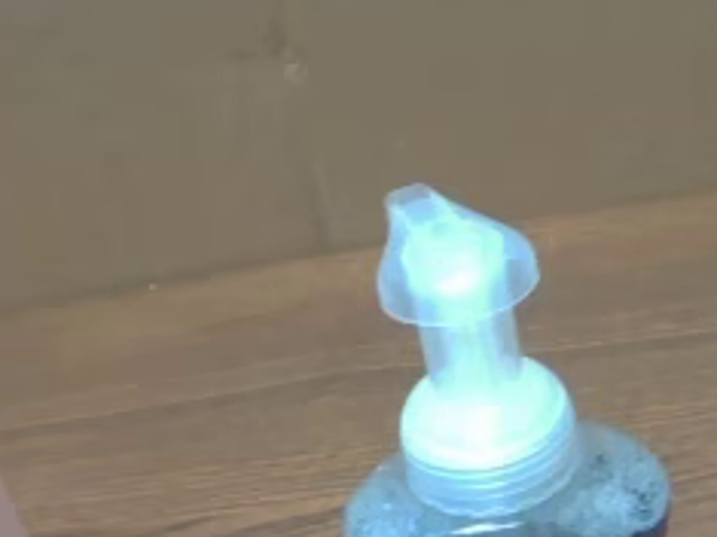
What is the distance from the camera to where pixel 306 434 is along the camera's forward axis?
0.465 metres

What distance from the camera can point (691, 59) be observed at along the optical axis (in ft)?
1.870

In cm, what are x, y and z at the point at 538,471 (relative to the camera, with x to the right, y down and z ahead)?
(4.2, 4.7, 22.7)

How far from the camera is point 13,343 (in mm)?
626

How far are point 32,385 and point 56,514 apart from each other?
0.440 feet

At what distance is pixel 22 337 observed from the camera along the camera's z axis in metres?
0.633

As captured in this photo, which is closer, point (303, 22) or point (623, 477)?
point (623, 477)

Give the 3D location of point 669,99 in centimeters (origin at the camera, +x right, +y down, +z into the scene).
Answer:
(18.5, -10.1, 58.1)

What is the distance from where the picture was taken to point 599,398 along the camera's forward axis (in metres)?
0.441

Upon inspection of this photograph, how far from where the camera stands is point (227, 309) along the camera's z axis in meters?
0.606

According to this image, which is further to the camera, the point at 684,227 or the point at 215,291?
the point at 215,291

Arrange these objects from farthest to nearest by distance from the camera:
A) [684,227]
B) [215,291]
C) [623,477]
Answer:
[215,291]
[684,227]
[623,477]

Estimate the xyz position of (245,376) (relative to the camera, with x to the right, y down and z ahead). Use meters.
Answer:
(-0.059, 0.057, 0.527)

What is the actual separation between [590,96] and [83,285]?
35.1cm

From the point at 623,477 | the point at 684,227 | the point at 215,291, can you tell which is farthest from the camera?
the point at 215,291

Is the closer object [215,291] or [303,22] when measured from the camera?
[303,22]

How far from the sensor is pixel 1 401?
561 millimetres

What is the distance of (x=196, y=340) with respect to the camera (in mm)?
577

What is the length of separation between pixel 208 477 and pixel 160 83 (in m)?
0.261

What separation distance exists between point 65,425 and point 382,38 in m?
0.279

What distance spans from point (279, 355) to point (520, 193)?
0.614 feet

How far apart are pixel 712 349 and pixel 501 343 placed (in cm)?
26.4

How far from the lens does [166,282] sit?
0.659 metres
